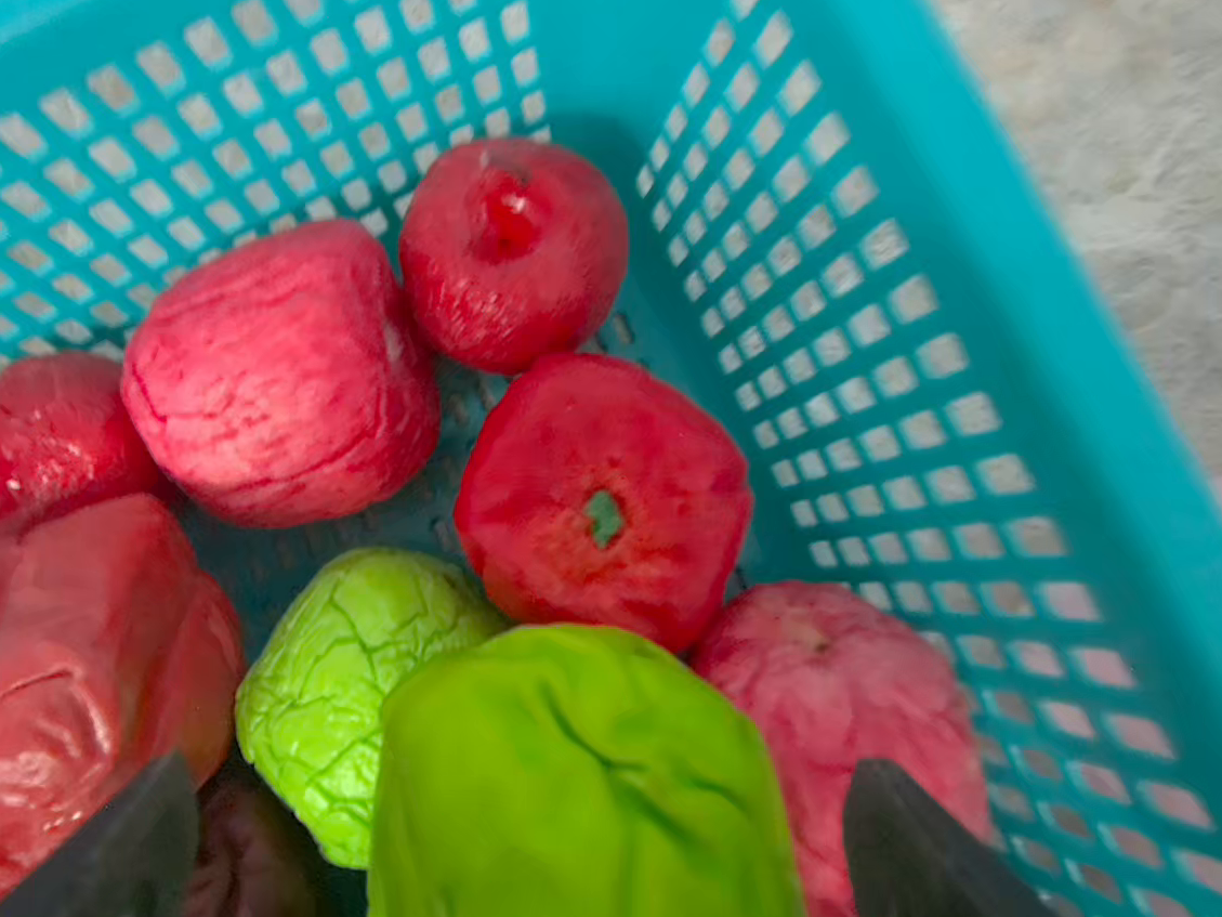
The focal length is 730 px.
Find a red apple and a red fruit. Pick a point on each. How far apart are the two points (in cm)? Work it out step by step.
Red apple: at (283, 389), depth ≈ 16.2 cm
Red fruit: at (513, 226), depth ≈ 17.6 cm
Difference across the image ≈ 6.2 cm
Depth difference = 17.6 − 16.2 = 1.4 cm
Straight-line distance = √(difference across the image² + depth difference²) = √(6.2² + 1.4²) = 6.4 cm
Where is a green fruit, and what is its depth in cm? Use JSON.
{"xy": [586, 876], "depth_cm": 9.0}
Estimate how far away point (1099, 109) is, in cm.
22.5
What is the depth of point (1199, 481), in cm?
10.5
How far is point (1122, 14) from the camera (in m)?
0.230
